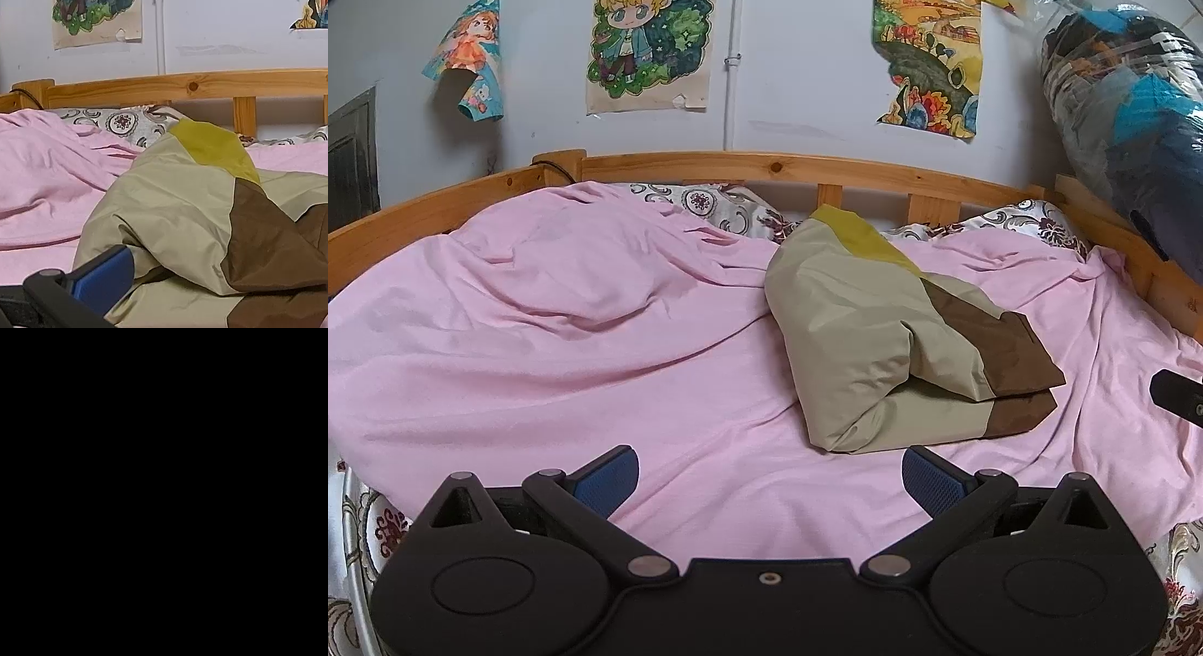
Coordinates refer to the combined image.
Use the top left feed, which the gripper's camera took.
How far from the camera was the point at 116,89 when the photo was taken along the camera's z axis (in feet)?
2.905

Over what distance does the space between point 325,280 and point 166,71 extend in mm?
707

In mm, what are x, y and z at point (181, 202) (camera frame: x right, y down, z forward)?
(19, 42, 437)

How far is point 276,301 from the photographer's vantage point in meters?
0.305

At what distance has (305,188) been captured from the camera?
486mm

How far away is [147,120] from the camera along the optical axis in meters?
0.821

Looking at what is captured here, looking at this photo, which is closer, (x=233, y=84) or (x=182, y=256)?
(x=182, y=256)

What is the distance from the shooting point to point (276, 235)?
33.5 centimetres

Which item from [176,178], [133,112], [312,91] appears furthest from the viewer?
[133,112]

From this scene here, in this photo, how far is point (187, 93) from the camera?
831 millimetres

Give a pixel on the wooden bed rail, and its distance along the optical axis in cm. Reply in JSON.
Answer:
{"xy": [281, 80], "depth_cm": 75.5}

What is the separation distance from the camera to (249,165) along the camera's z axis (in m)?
0.509

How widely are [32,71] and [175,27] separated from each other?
42.6 centimetres

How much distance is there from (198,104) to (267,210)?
0.497 meters

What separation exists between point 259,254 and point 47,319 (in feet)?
0.905

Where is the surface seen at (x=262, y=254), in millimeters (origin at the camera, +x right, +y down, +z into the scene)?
(82, 78, 325)

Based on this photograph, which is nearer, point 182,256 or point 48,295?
point 48,295

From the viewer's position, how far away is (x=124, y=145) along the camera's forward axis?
0.761m
